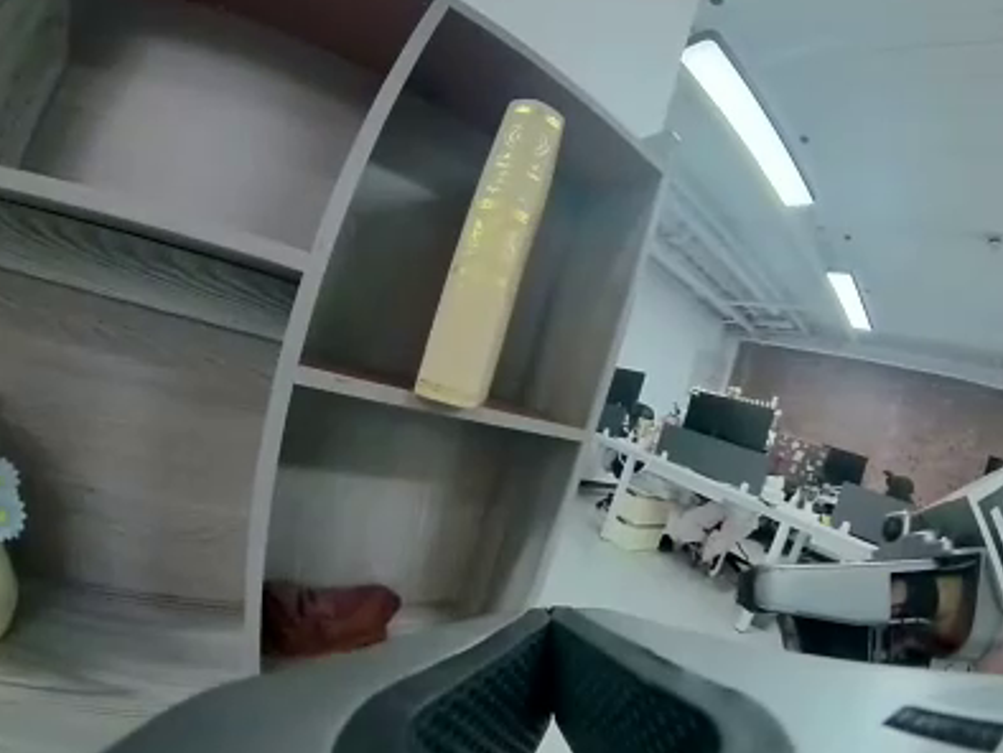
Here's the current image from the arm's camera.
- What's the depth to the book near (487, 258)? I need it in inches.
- Approximately 9.5 inches
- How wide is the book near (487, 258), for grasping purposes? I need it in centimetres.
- Approximately 4.8 centimetres
